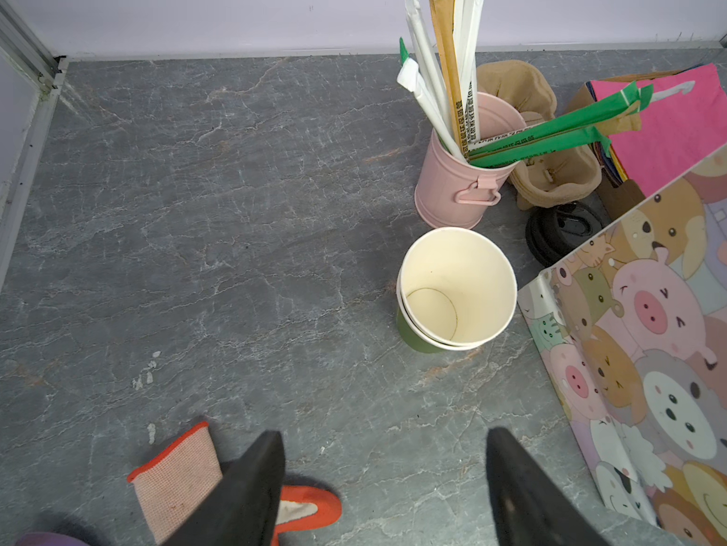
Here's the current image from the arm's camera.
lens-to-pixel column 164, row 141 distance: 16.7 inches
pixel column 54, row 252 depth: 14.5 inches
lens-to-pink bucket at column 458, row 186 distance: 12.4 inches
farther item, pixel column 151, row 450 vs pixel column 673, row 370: Pixel column 151, row 450
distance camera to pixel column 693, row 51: 21.4 inches
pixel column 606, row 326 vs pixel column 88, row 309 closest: Pixel column 606, row 326
